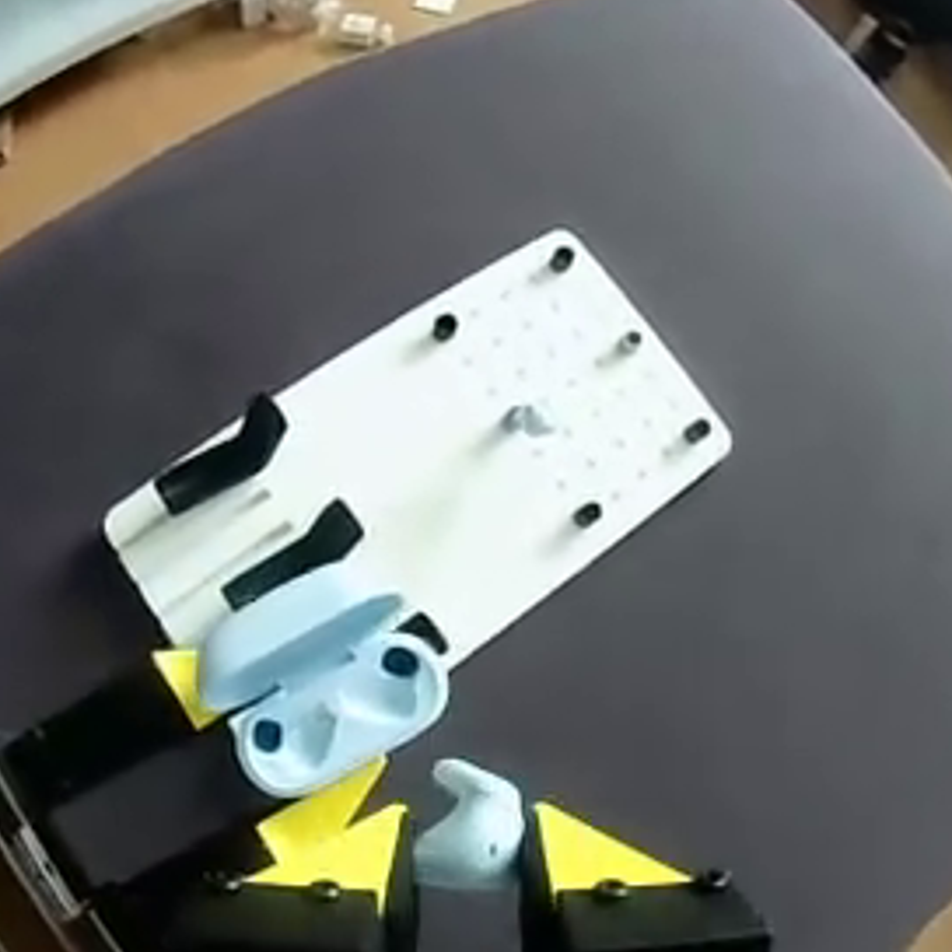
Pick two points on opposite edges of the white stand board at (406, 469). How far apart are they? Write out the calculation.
Real size ~ 15.8 cm
Edges: (334, 362), (510, 623)
Size in pixels = sqrt((510 - 334)**2 + (623 - 362)**2) = 315 px
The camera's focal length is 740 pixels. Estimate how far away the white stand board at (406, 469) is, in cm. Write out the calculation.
Depth = focal length * real size / size in pixels = 740 * 15.8 / 315 = 37.1 cm
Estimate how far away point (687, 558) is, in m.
0.384
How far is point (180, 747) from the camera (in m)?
0.161
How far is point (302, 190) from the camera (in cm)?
38.1
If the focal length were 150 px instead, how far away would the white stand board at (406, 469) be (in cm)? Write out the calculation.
Depth = focal length * real size / size in pixels = 150 * 15.8 / 315 = 7.5 cm
